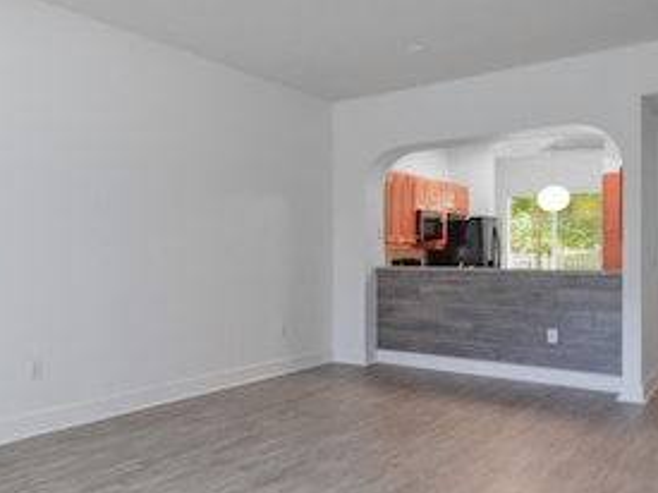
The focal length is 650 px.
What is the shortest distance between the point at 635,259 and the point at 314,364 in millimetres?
2778

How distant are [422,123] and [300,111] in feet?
3.69

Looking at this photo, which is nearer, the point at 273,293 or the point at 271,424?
the point at 271,424

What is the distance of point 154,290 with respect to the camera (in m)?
4.58

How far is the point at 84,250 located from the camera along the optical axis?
4.01 m

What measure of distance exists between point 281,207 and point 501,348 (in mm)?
2353

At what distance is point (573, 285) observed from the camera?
20.0 ft

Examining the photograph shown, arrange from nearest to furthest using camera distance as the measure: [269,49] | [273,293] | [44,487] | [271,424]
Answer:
[44,487] → [271,424] → [269,49] → [273,293]

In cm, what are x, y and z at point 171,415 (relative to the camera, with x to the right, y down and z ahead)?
(-111, 118, 436)

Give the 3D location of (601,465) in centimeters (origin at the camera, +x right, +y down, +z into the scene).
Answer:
(138, 117, 391)

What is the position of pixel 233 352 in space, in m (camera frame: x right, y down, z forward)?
(-0.84, 0.90, 5.42)

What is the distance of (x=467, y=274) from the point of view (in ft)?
21.5

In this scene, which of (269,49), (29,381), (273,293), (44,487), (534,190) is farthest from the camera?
(534,190)

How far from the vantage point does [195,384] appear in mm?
4977

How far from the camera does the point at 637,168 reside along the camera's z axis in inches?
220

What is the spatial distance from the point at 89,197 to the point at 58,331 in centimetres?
91

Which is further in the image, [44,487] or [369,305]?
[369,305]

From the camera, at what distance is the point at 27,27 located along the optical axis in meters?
3.66

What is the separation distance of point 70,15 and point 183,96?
45.8 inches

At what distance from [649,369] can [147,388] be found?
4.03 m

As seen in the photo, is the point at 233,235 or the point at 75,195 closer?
the point at 75,195

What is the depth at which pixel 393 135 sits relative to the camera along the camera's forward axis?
6.61 m

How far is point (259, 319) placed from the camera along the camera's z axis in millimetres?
5760
